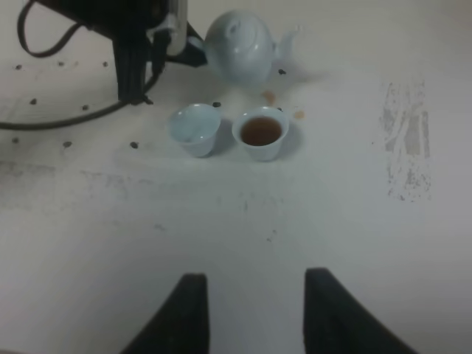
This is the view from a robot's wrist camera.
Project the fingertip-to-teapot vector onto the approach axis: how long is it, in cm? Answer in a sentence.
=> The fingertips would draw even with the teapot after a forward move of 34.8 cm.
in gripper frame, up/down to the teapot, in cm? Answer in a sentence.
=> For the arm to point straight at the teapot, its up/down shift in the gripper's own frame is 2.7 cm up.
